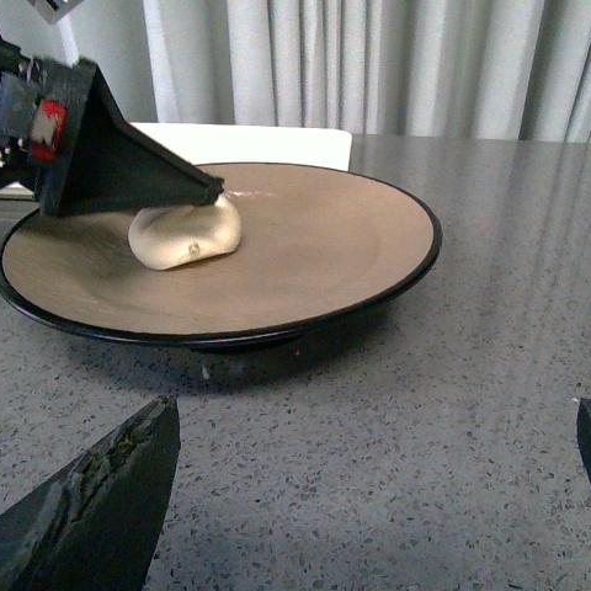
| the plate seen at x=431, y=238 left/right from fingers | 4 cm to the right |
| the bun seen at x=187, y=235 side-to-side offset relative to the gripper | 8 cm to the left |
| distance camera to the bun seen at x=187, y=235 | 25 cm |
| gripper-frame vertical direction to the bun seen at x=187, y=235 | down |
